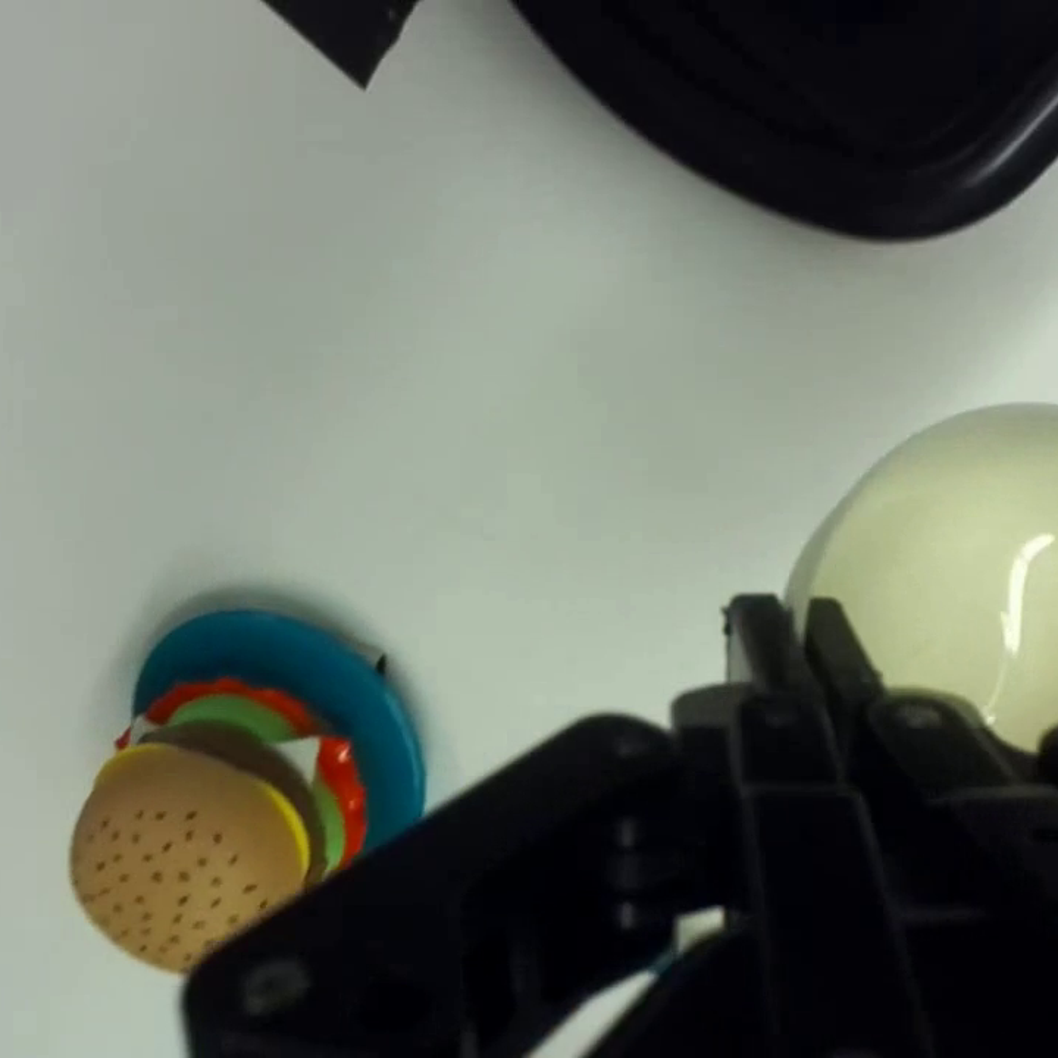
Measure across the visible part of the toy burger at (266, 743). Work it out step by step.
Real size ≈ 9.7 cm
Endpoints: (70, 870), (378, 671)
Size in pixels = √((378 − 70)² + (870 − 671)²) = 367 px
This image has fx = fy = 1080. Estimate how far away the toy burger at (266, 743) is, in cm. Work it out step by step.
Distance from the camera = focal length × real size ÷ size in pixels = 1080 × 9.7 ÷ 367 = 28.5 cm
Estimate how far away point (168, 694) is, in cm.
31.9
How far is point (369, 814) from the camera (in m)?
0.326
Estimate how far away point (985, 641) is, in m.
0.191
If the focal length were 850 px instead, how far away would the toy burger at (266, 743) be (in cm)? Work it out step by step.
Distance from the camera = focal length × real size ÷ size in pixels = 850 × 9.7 ÷ 367 = 22.5 cm
